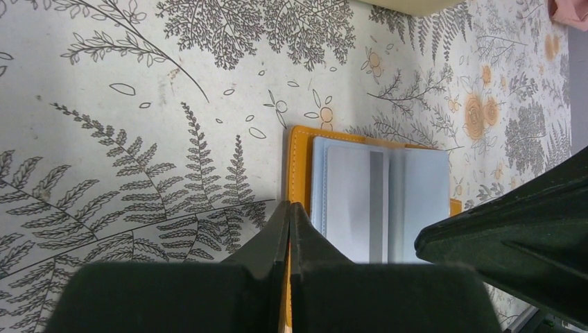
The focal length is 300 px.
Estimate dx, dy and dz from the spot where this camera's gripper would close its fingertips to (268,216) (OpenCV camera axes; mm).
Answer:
(-11, 5, 1)

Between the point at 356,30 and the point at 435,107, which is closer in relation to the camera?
the point at 356,30

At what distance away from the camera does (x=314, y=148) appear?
0.528ft

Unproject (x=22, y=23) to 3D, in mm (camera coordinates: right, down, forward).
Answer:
(-89, -47, 96)

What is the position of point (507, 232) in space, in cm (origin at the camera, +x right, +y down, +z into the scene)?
(9.1, 2.7, 12.6)

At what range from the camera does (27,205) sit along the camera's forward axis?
97mm

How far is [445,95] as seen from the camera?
257 mm

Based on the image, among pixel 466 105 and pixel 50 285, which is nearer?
pixel 50 285

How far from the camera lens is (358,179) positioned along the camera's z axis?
7.11 inches

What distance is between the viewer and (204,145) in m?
0.13

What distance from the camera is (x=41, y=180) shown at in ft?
0.32

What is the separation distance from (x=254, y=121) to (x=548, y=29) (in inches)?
20.65

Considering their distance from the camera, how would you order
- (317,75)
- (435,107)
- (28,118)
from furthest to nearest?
(435,107) → (317,75) → (28,118)

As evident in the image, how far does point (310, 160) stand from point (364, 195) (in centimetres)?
4.4

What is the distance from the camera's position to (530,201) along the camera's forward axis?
126mm

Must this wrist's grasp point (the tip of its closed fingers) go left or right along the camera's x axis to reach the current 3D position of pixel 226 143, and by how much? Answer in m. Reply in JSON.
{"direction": "left", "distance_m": 0.030}

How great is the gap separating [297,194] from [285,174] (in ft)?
0.04

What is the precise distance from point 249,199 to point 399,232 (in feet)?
0.35

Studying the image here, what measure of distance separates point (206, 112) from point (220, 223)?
5.1 cm

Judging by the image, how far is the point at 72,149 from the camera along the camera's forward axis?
0.340ft

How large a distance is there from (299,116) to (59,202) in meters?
0.11

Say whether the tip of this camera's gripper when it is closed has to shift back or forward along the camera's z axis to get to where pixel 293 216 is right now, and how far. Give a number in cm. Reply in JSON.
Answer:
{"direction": "back", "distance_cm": 3.1}

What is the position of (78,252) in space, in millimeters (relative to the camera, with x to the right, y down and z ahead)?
(-77, 29, 104)

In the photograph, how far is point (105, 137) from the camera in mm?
110

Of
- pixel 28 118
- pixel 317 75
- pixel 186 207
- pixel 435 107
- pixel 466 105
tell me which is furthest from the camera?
pixel 466 105

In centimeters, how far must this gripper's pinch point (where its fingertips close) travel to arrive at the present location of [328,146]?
4.1

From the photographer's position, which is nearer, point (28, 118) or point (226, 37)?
point (28, 118)
